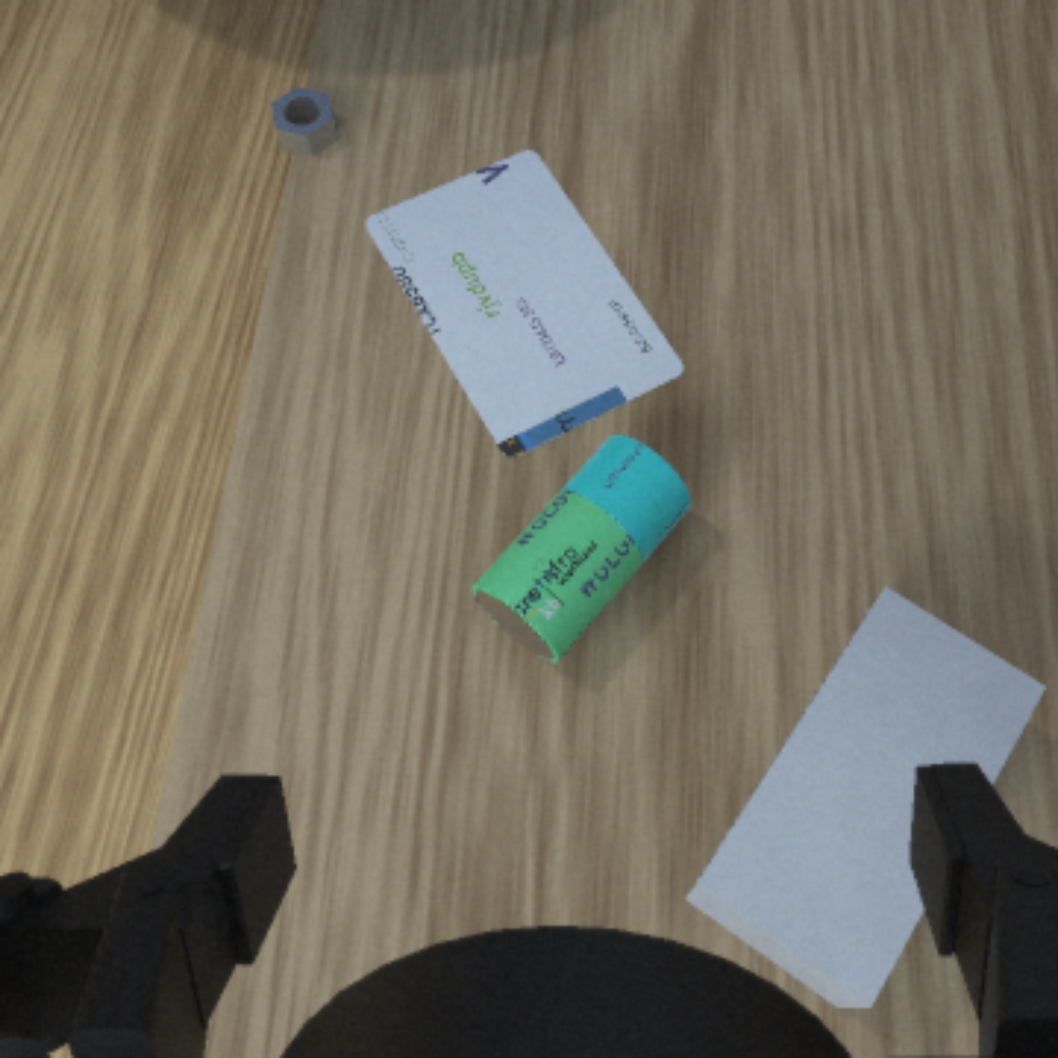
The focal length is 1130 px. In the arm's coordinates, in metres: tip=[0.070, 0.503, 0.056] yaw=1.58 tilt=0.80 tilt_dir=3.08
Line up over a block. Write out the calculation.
Block: at (856, 800)
Spot straight below the gripper: (596, 892)
Error right in the image ~ 0.052 m
Error up in the image ~ 0.015 m
Image right, in the arm's axes = (cos(yaw), sin(yaw)) = (cos(1.58), sin(1.58)) = (-0.009, 1.000)
Image up, in the arm's axes = (-sin(yaw), cos(yaw)) = (-1.000, -0.009)
Move = error right * image right + error up * image up = 0.052 * (-0.009, 1.000) + 0.015 * (-1.000, -0.009) = (-0.015, 0.052) m
Target = tip + move = (0.070, 0.503) + (-0.015, 0.052) = (0.055, 0.555) m
Length of the move = sqrt((-0.015)**2 + 0.052**2) = 0.054 m
Lined up before moving (within 0.02 m)? 0.054 >= 0.02, so no
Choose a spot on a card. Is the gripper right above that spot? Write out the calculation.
Card: at (521, 301)
Spot straight below the gripper: (596, 892)
Error right in the image ~ -0.022 m
Error up in the image ~ 0.153 m
Image right, in the arm's axes = (cos(yaw), sin(yaw)) = (cos(1.58), sin(1.58)) = (-0.009, 1.000)
Image up, in the arm's axes = (-sin(yaw), cos(yaw)) = (-1.000, -0.009)
Move = error right * image right + error up * image up = -0.022 * (-0.009, 1.000) + 0.153 * (-1.000, -0.009) = (-0.153, -0.023) m
Target = tip + move = (0.070, 0.503) + (-0.153, -0.023) = (-0.083, 0.480) m
Length of the move = sqrt((-0.153)**2 + (-0.023)**2) = 0.155 m
Lined up (within 0.02 m)? 0.155 >= 0.02, so no
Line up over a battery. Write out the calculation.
Battery: at (583, 548)
Spot straight below the gripper: (596, 892)
Error right in the image ~ -0.003 m
Error up in the image ~ 0.071 m
Image right, in the arm's axes = (cos(yaw), sin(yaw)) = (cos(1.58), sin(1.58)) = (-0.009, 1.000)
Image up, in the arm's axes = (-sin(yaw), cos(yaw)) = (-1.000, -0.009)
Move = error right * image right + error up * image up = -0.003 * (-0.009, 1.000) + 0.071 * (-1.000, -0.009) = (-0.071, -0.004) m
Target = tip + move = (0.070, 0.503) + (-0.071, -0.004) = (-0.001, 0.499) m
Length of the move = sqrt((-0.071)**2 + (-0.004)**2) = 0.071 m
Lined up before moving (within 0.02 m)? 0.071 >= 0.02, so no
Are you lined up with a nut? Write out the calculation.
Nut: at (304, 110)
Spot straight below the gripper: (596, 892)
Error right in the image ~ -0.085 m
Error up in the image ~ 0.216 m
Image right, in the arm's axes = (cos(yaw), sin(yaw)) = (cos(1.58), sin(1.58)) = (-0.009, 1.000)
Image up, in the arm's axes = (-sin(yaw), cos(yaw)) = (-1.000, -0.009)
Move = error right * image right + error up * image up = -0.085 * (-0.009, 1.000) + 0.216 * (-1.000, -0.009) = (-0.215, -0.087) m
Target = tip + move = (0.070, 0.503) + (-0.215, -0.087) = (-0.145, 0.416) m
Length of the move = sqrt((-0.215)**2 + (-0.087)**2) = 0.232 m
Lined up (within 0.02 m)? 0.232 >= 0.02, so no
